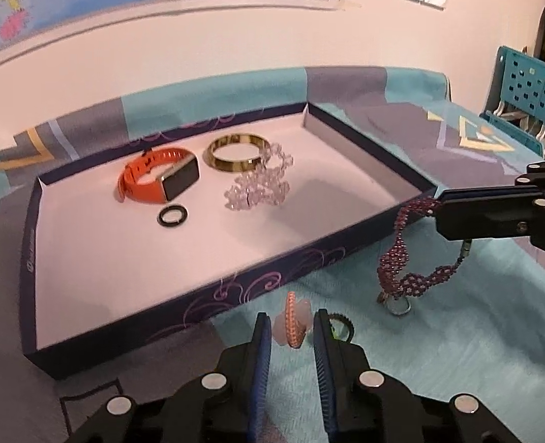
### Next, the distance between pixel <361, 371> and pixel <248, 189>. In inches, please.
about 7.7 inches

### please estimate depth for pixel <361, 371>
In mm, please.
about 79 millimeters

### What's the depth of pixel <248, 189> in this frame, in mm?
about 256 millimeters

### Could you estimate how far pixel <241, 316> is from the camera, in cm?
about 17.2 centimeters

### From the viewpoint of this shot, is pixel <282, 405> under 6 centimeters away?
no

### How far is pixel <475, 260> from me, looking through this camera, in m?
about 0.206 meters

